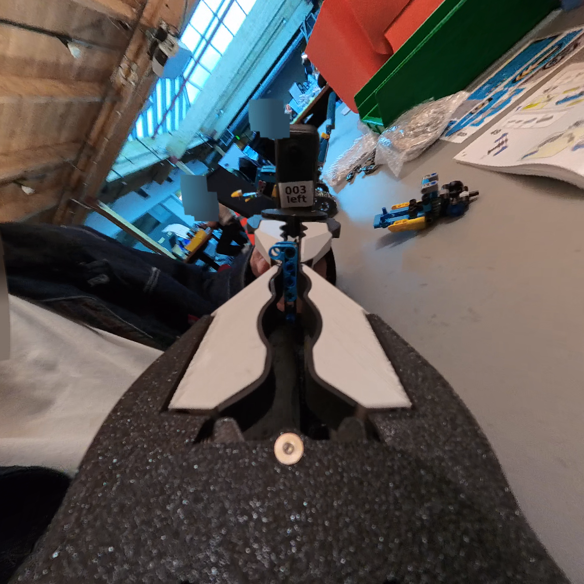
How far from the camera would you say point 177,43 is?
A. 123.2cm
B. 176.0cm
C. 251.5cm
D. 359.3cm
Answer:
D
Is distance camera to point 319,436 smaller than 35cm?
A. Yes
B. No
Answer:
A
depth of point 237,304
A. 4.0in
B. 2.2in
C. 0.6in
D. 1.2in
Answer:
A
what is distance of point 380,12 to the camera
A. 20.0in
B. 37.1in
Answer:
A
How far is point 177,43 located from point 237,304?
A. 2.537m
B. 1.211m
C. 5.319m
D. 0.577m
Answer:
C
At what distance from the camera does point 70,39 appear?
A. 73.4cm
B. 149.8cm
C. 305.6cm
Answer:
C
